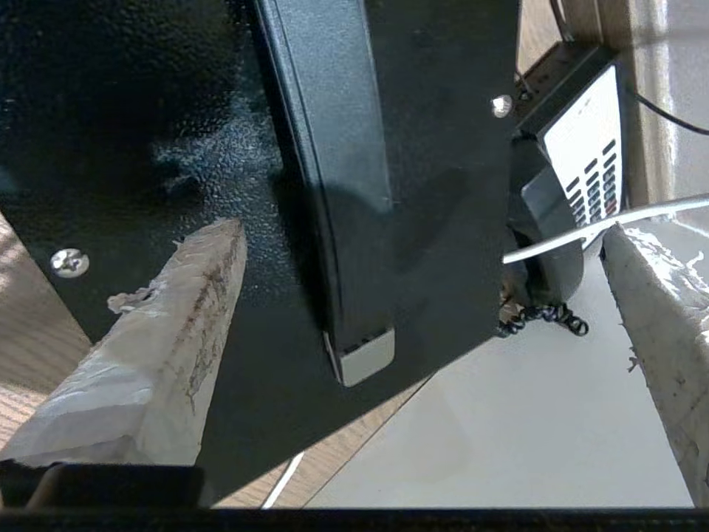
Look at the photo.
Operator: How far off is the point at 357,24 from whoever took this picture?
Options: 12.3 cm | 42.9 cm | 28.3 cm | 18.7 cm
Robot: 12.3 cm
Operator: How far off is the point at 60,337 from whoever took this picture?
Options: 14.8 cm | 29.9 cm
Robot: 29.9 cm
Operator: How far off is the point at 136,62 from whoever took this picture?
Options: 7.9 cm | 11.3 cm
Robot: 11.3 cm
